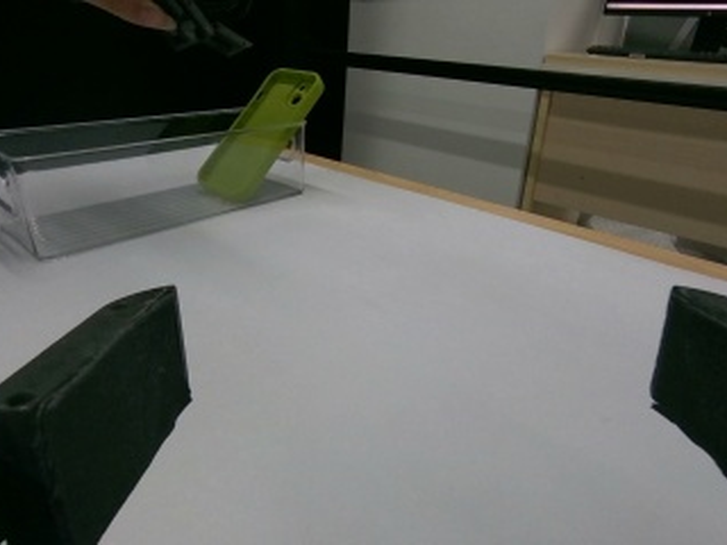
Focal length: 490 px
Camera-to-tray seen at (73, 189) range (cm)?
The distance between the lens and the tray seen at (73, 189) is 35.0 cm.
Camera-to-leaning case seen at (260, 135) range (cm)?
The distance between the lens and the leaning case seen at (260, 135) is 45.4 cm.
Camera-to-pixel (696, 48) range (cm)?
The distance between the lens and pixel (696, 48) is 153.2 cm.
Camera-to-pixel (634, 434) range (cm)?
The distance between the lens and pixel (634, 434) is 21.8 cm.
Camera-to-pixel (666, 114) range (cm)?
The distance between the lens and pixel (666, 114) is 122.3 cm.
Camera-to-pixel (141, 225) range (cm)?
The distance between the lens and pixel (141, 225) is 39.8 cm.
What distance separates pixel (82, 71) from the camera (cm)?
The distance from the camera to pixel (82, 71) comes out to 107.9 cm.
